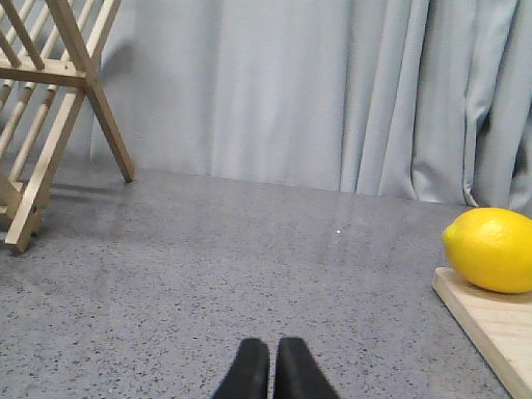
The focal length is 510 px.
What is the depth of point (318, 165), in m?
0.766
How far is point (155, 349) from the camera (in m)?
0.315
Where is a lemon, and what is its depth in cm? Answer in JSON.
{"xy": [496, 246], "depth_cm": 38.0}
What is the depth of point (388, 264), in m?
0.500
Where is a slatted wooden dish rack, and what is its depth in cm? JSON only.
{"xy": [1, 46], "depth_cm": 46.4}
